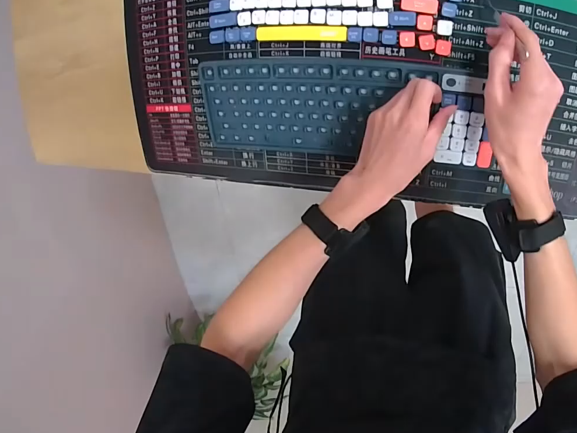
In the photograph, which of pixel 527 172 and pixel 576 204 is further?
pixel 576 204

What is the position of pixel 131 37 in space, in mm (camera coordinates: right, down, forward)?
(-269, -271, 480)

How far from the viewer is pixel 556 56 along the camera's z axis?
300 millimetres

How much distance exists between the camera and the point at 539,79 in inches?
8.91

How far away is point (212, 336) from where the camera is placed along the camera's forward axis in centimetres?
37.3

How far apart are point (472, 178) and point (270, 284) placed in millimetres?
297

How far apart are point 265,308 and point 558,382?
32.1 cm

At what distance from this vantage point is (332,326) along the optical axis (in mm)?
516

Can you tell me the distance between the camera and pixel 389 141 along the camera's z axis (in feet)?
1.151

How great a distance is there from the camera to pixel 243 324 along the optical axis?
14.35 inches

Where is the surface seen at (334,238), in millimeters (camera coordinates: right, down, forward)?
(48, 23, 371)

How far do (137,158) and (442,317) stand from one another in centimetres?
58.1

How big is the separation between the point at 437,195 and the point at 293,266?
0.777ft

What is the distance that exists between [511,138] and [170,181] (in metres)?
1.664

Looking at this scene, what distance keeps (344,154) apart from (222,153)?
0.193 metres

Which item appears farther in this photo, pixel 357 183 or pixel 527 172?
pixel 357 183

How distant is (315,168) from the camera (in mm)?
505

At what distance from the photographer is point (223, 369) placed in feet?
0.975

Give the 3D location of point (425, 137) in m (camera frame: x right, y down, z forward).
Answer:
(0.143, -0.085, 0.353)

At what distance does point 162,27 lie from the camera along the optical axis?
0.455 metres
